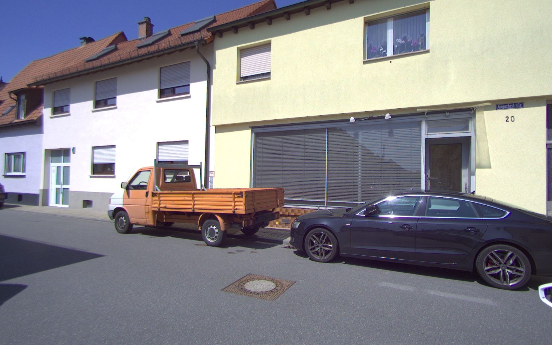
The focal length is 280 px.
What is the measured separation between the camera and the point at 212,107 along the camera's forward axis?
10.1 metres

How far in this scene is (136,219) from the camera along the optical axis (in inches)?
305

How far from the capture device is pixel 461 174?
24.3ft

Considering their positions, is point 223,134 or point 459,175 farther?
point 223,134

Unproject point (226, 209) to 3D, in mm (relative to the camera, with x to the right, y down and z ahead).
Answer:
(-1144, 749, 6295)

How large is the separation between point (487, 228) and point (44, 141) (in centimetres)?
1924

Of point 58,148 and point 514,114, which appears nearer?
point 514,114

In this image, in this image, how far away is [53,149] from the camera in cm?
1576

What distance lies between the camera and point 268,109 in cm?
913

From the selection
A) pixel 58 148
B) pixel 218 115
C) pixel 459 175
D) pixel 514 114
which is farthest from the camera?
pixel 58 148

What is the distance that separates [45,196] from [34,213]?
12.3 feet

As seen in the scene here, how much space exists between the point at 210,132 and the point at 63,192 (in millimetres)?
10377

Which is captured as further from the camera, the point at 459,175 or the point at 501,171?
the point at 459,175

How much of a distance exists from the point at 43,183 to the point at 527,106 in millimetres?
20456

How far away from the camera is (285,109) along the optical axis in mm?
8835

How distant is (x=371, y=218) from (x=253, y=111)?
567cm

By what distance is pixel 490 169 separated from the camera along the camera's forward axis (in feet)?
21.7

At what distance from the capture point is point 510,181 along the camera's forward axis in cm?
647

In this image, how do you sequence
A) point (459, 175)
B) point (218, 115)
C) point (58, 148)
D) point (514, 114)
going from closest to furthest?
point (514, 114)
point (459, 175)
point (218, 115)
point (58, 148)

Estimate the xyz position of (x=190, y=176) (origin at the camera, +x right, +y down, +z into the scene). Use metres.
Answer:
(-2.74, 0.04, 8.86)

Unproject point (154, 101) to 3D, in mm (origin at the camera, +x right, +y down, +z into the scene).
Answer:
(-5098, -2911, 11657)

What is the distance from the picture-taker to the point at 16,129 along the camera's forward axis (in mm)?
16484

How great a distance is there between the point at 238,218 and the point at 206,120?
5.02 metres
